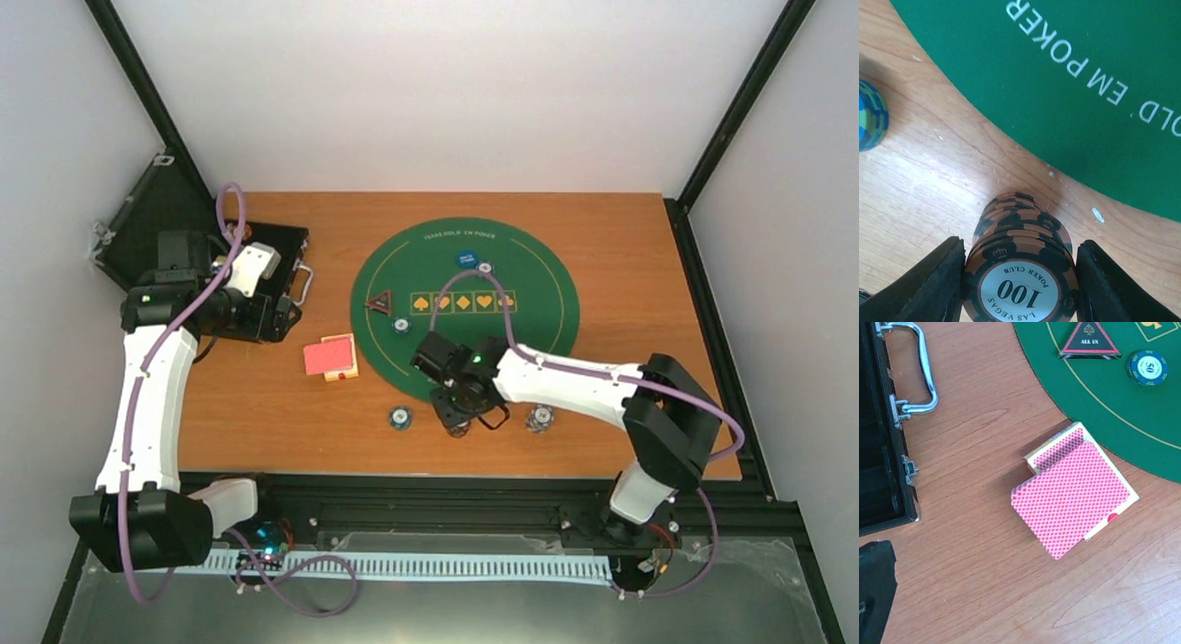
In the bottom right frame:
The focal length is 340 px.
Q1. Please estimate the fingertips' distance from the red-backed card deck @ (1073, 495).
A1. 204 millimetres

Q2. Is the gripper currently to the right of the chip @ (1147, 368), so that it must move left? (yes/no)
A2. no

